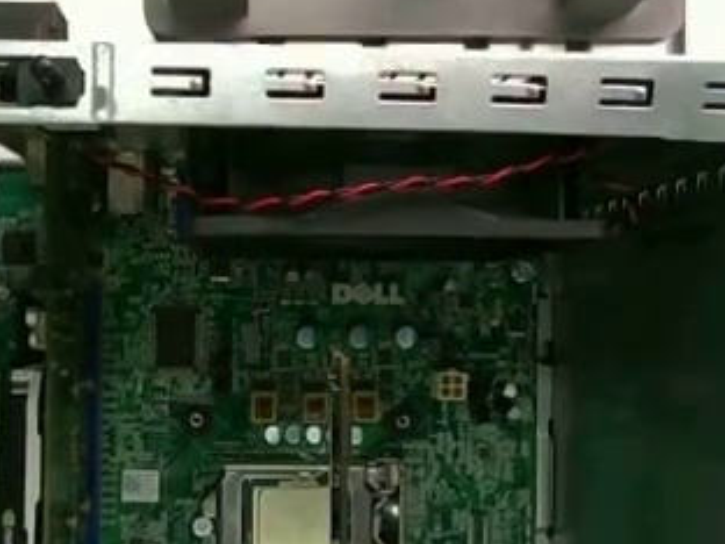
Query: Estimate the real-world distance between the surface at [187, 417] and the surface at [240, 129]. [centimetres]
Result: 17.2 cm
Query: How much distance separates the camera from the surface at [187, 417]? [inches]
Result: 12.8 in
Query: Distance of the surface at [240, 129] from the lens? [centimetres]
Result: 17.8 cm
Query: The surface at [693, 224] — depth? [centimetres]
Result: 24.6 cm
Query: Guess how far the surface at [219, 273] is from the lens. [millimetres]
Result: 329 mm
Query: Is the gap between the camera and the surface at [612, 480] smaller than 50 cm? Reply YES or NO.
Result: YES
